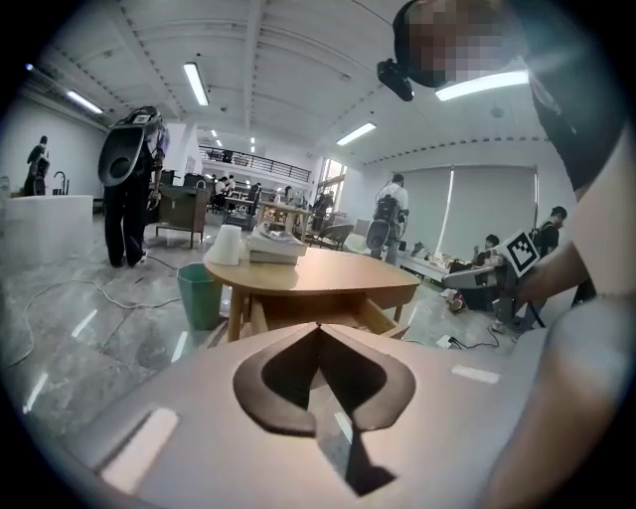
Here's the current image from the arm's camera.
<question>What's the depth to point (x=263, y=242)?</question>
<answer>44.4 centimeters</answer>
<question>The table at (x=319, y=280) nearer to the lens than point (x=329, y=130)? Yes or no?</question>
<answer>yes</answer>
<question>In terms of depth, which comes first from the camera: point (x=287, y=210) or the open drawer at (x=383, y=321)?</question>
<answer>the open drawer at (x=383, y=321)</answer>
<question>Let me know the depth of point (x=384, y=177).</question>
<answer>392.8 centimeters</answer>
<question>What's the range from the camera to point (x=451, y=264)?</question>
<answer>227.3 centimeters</answer>
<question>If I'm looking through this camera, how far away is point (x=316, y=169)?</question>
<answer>513.2 centimeters</answer>
